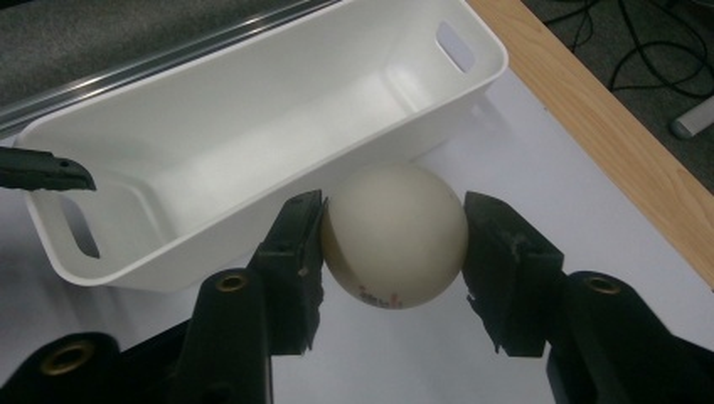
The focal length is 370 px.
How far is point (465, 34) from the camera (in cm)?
25.3
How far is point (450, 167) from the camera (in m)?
0.310
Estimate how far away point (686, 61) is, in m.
1.258
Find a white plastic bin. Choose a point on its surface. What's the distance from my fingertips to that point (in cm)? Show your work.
Where the fingertips would meet: pixel (385, 222), depth ≈ 11.2 cm
White plastic bin: pixel (253, 127), depth ≈ 29.3 cm
Forward = object depth - fingertip depth = 29.3 - 11.2 = 18.1 cm
Right of the fingertips ≈ -9.1 cm
Down from the fingertips ≈ -6.6 cm
Distance = sqrt(forward^2 + right^2 + down^2) = sqrt(18.1^2 + (-9.1)^2 + (-6.6)^2) = 21.3 cm
